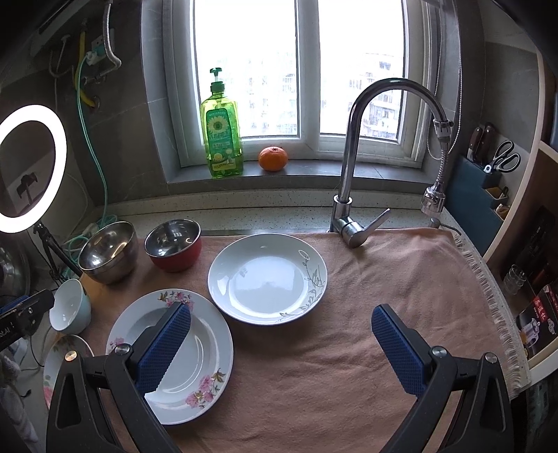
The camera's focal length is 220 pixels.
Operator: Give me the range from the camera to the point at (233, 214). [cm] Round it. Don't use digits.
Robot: fifty-five centimetres
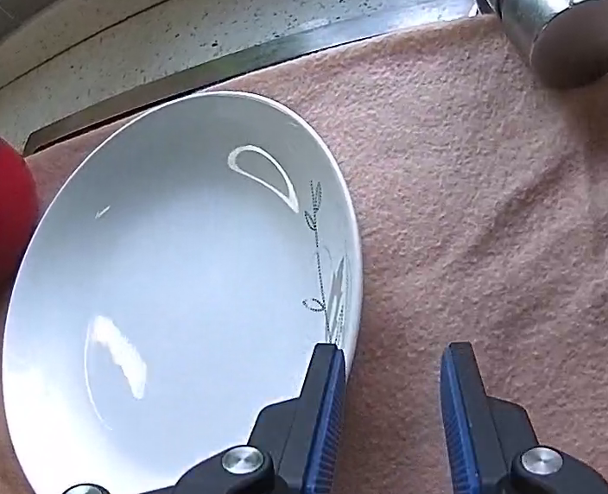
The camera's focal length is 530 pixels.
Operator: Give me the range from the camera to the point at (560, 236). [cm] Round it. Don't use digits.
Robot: fifteen centimetres
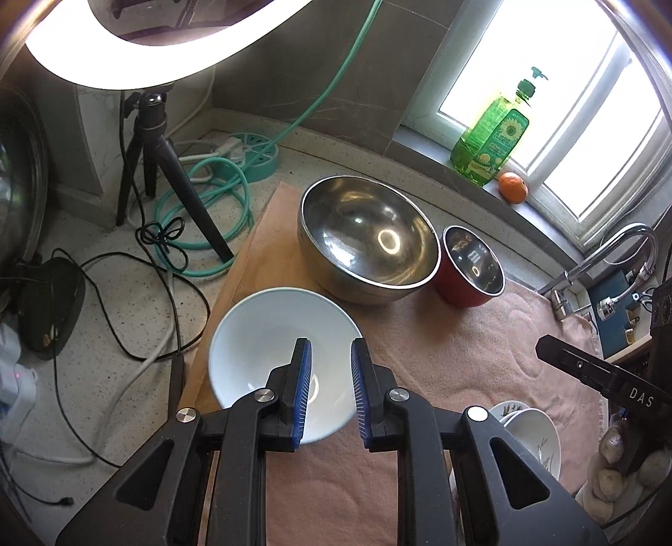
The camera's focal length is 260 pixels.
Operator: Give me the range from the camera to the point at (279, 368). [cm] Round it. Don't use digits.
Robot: ten centimetres
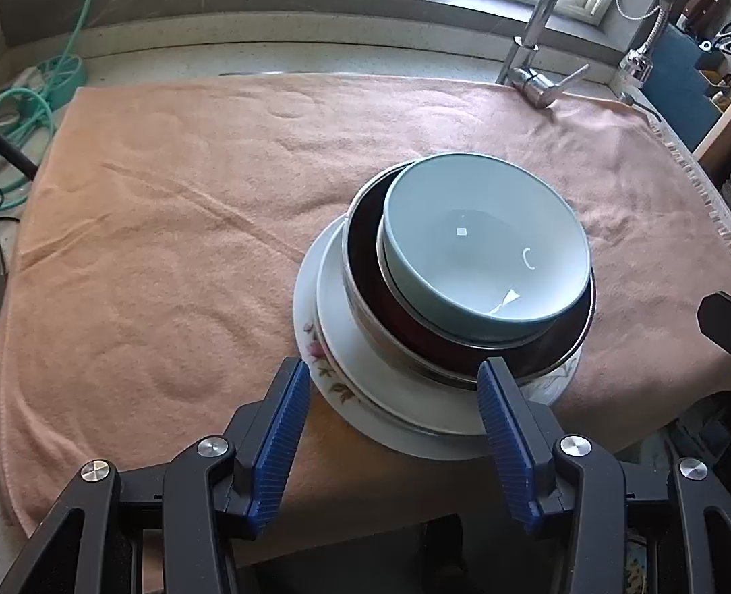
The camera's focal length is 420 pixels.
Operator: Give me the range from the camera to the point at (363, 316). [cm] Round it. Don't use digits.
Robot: nineteen centimetres
